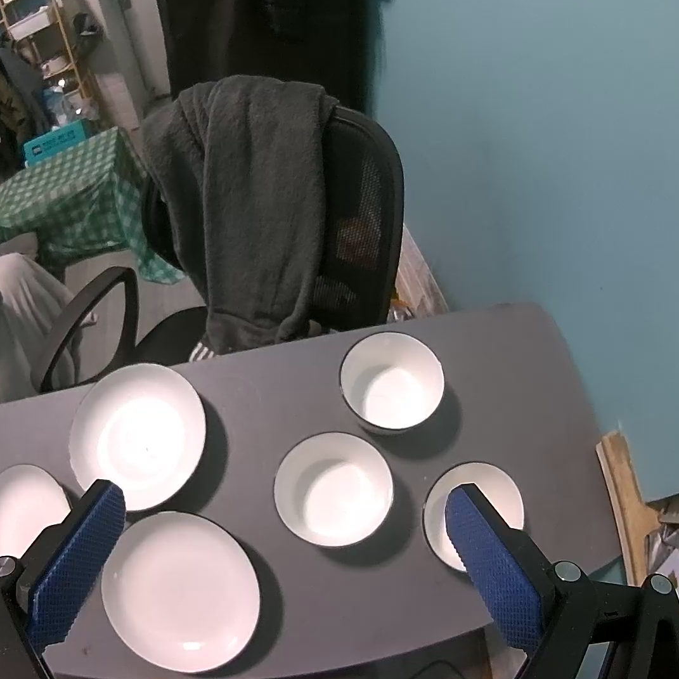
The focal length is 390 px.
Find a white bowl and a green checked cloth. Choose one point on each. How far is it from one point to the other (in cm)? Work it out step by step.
White bowl: at (332, 483), depth ≈ 38.6 cm
Green checked cloth: at (78, 197), depth ≈ 121.6 cm
Offset in the image plane ≈ 113.9 cm
Depth offset = 121.6 − 38.6 = 83.0 cm
Total distance = √(offset in the image plane² + depth offset²) = √(113.9² + 83.0²) = 140.9 cm
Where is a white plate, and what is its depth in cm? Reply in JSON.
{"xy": [181, 594], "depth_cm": 34.9}
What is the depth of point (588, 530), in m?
0.330
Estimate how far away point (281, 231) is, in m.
0.520
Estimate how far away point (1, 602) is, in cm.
5.4
